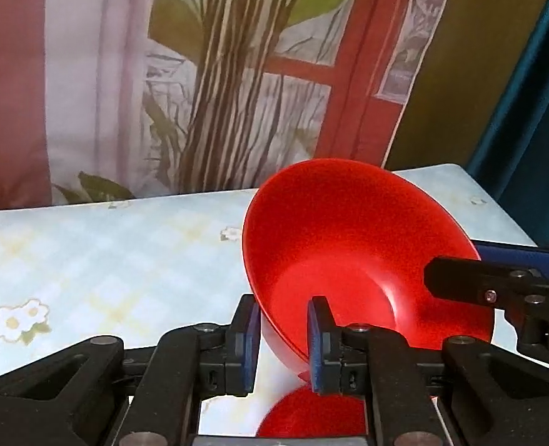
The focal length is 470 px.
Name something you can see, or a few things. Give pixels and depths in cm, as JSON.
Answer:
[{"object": "red bowl", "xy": [352, 248], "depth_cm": 23.0}]

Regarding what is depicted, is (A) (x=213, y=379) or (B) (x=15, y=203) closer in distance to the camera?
(A) (x=213, y=379)

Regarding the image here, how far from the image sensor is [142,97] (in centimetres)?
39.6

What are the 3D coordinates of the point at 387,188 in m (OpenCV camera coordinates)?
(0.054, -0.016, 0.221)

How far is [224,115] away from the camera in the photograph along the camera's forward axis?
0.436 m

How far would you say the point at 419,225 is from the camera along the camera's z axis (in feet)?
0.725

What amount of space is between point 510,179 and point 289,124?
1.154 ft

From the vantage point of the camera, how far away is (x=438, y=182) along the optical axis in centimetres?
52.8

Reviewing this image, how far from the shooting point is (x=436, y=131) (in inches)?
24.00

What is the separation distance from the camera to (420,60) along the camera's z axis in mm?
462

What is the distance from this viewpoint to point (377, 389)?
3.04 inches

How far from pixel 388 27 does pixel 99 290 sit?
352mm

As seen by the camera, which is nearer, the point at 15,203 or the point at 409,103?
the point at 15,203

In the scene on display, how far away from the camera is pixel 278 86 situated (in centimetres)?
43.0

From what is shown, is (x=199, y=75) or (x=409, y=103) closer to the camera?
(x=199, y=75)

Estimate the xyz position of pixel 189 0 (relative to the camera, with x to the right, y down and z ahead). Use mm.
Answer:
(-69, -179, 348)

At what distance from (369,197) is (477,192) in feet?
1.204

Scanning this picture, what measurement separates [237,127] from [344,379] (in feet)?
1.231
